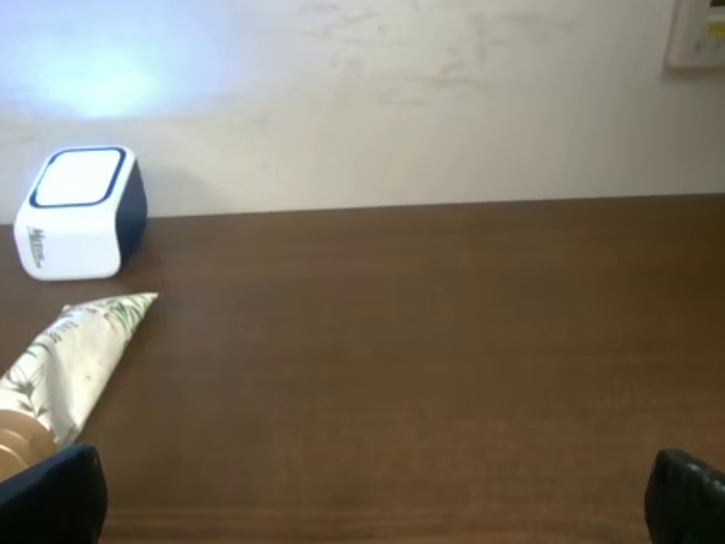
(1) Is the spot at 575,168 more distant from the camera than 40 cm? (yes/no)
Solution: yes
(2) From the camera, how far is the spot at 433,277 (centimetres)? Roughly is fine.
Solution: 49 cm
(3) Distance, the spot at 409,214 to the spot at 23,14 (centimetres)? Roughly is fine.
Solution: 43 cm
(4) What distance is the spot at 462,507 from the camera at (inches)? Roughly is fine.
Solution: 11 in
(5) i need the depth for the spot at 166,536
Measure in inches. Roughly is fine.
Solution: 11 in
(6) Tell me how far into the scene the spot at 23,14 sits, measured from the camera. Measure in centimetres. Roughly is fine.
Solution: 53 cm
